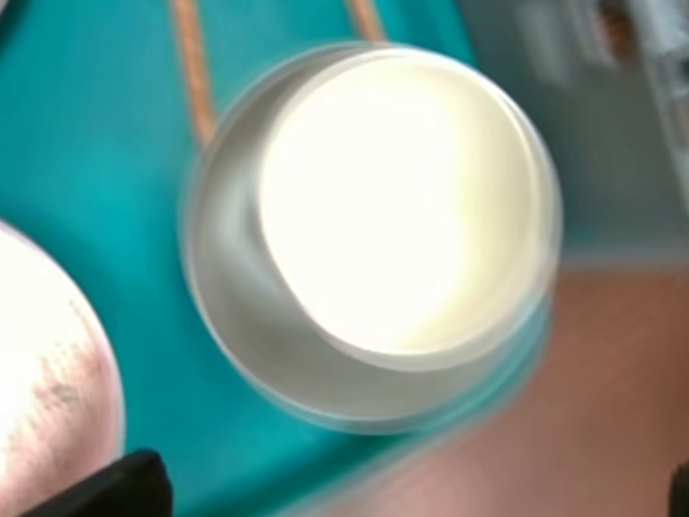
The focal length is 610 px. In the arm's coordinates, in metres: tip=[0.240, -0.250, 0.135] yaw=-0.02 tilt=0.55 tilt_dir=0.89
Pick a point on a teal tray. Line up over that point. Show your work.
Teal tray: pixel (47, 136)
Spot straight below the gripper: (302, 363)
Gap right in the picture ≈ -0.079 m
Gap up in the picture ≈ 0.073 m
Picture right, in the arm's axes = (cos(yaw), sin(yaw)) = (cos(-0.02), sin(-0.02)) = (1.000, -0.020)
Picture up, in the arm's axes = (-sin(yaw), cos(yaw)) = (0.020, 1.000)
Move = gap right * picture right + gap up * picture up = -0.079 * (1.000, -0.020) + 0.073 * (0.020, 1.000) = (-0.078, 0.075) m
Goal = tip + move = (0.240, -0.250) + (-0.078, 0.075) = (0.162, -0.175) m
Distance to move = sqrt((-0.078)^2 + 0.075^2) = 0.108 m
Lined up before moving (within 0.02 m)? 0.108 >= 0.02, so no
